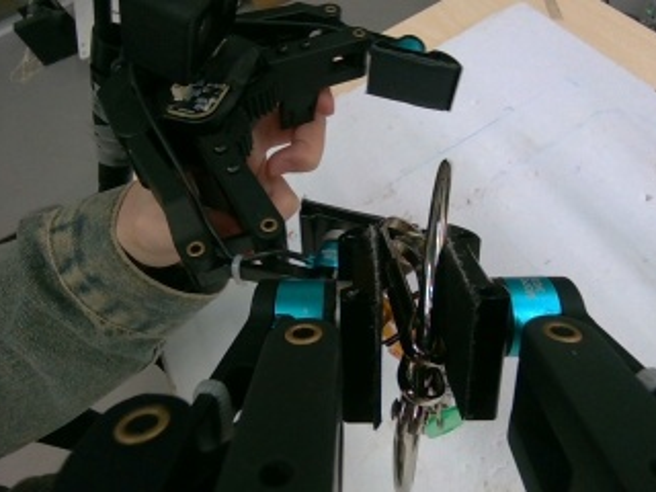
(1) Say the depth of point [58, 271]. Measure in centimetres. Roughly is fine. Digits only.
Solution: 24
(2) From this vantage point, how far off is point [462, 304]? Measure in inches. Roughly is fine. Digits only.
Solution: 3
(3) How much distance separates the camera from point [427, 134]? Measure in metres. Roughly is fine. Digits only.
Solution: 0.44
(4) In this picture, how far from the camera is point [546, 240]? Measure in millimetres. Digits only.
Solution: 350
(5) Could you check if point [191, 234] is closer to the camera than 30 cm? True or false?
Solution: True
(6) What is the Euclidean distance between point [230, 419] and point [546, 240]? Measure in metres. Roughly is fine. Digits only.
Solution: 0.34
